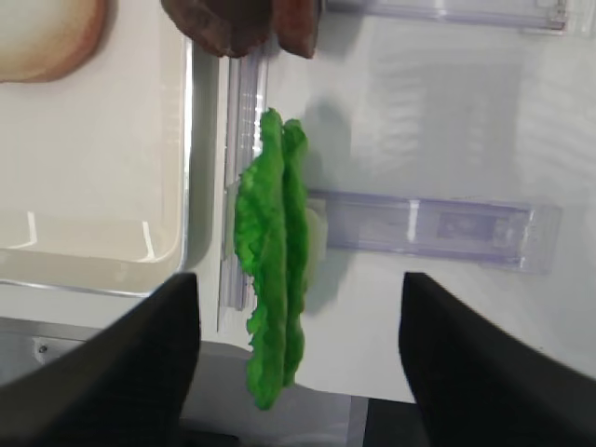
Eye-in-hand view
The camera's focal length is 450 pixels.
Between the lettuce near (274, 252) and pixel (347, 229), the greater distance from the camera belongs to pixel (347, 229).
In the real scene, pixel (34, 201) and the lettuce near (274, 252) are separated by 19 centimeters, point to point.
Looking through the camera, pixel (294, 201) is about 17 centimeters away.
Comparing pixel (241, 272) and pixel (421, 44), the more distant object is pixel (241, 272).
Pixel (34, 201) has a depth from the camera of 27 centimeters.
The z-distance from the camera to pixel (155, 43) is 24 centimeters.
